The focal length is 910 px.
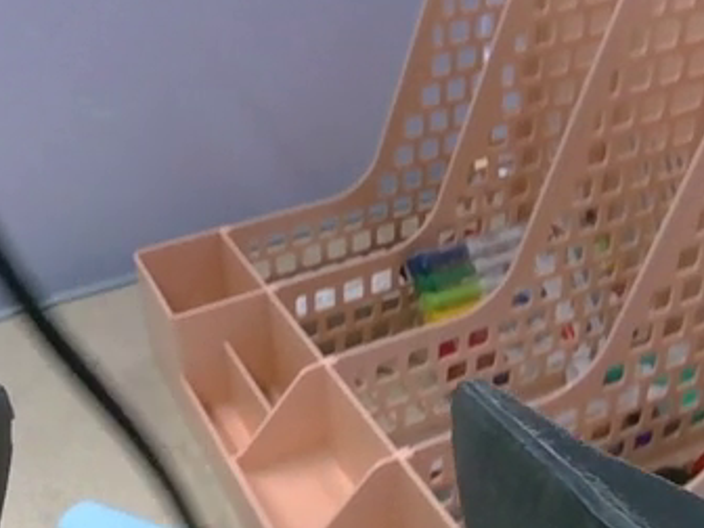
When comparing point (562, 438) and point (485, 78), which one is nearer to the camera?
point (562, 438)

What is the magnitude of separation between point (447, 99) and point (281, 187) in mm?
215

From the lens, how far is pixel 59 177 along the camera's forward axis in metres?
0.720

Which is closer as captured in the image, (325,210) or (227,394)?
(227,394)

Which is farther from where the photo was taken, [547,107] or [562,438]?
[547,107]

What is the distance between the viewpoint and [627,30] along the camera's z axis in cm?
48.9

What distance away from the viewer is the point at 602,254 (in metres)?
0.566

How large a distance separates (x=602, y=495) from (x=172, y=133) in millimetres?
686

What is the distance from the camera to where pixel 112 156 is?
28.82 inches

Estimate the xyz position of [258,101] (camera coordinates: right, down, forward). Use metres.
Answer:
(-0.080, -0.136, 0.770)

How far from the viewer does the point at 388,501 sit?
0.450 metres

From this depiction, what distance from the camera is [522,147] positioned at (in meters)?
0.605

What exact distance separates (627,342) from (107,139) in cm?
43.8

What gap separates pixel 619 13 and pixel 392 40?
0.345 meters

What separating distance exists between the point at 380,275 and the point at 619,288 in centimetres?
14.8

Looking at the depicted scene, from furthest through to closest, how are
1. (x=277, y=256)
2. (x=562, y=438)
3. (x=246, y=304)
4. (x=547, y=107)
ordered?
(x=277, y=256), (x=547, y=107), (x=246, y=304), (x=562, y=438)

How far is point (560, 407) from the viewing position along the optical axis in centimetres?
48.3

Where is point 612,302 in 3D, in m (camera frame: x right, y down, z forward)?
(0.161, 0.025, 0.593)

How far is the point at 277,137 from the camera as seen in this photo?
2.609 ft

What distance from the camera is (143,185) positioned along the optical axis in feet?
2.484

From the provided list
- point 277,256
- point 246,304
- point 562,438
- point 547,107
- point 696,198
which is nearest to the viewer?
point 562,438

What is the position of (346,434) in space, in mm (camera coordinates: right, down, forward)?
(-4, 93, 496)

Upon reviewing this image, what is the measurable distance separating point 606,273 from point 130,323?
34.2 centimetres
